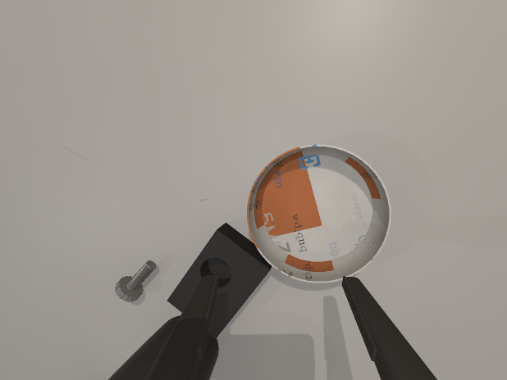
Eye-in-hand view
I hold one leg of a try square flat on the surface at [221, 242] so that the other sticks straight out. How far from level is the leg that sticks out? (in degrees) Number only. 90
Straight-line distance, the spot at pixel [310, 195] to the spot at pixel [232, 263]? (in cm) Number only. 6.6
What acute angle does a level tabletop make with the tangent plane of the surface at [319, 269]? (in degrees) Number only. 72
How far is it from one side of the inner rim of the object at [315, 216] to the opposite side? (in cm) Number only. 7.9
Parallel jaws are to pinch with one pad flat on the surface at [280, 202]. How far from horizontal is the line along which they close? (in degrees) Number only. 90
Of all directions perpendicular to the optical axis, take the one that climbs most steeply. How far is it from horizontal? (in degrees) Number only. 14
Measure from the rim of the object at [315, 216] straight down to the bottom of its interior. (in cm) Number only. 2.0
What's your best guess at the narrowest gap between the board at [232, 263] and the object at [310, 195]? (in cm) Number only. 0.4
